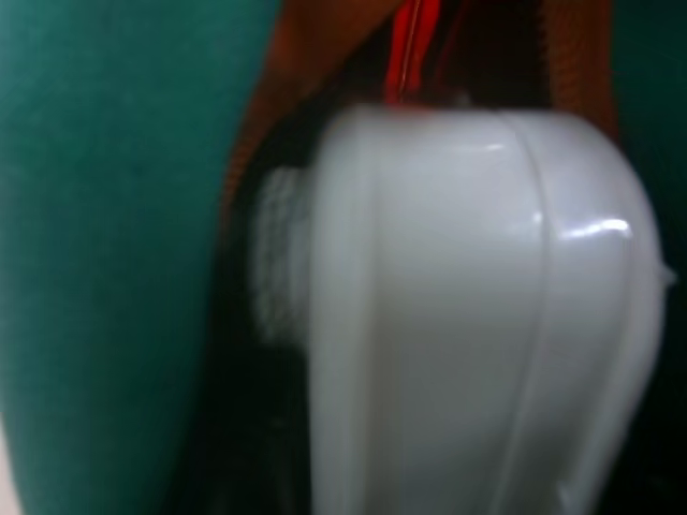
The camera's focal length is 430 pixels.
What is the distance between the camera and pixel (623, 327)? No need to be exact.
around 6 cm
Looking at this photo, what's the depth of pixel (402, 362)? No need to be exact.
around 6 cm
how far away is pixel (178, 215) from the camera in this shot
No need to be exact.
around 5 cm
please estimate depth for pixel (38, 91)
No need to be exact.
around 4 cm
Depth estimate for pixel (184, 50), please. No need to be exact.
around 5 cm
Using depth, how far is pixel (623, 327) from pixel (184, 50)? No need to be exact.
around 7 cm
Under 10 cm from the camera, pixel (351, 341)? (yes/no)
yes
